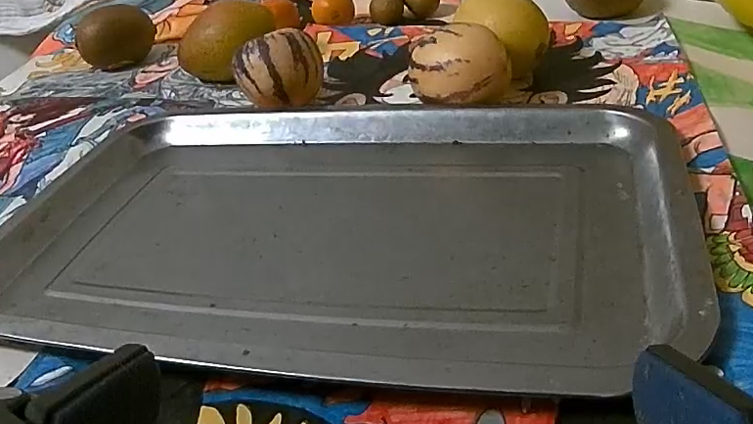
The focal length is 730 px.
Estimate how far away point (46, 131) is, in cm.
43.6
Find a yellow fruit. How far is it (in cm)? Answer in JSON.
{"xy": [507, 18], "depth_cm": 41.4}
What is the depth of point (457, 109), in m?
0.376
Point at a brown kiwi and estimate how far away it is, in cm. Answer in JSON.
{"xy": [115, 36], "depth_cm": 53.3}
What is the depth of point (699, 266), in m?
0.232
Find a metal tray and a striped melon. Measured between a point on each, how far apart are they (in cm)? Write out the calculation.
Metal tray: at (330, 243), depth ≈ 30.4 cm
Striped melon: at (277, 68), depth ≈ 41.4 cm
Gap in the image plane ≈ 9.8 cm
Depth gap = 41.4 − 30.4 = 11.0 cm
Distance = √(gap in the image plane² + depth gap²) = √(9.8² + 11.0²) = 14.7 cm
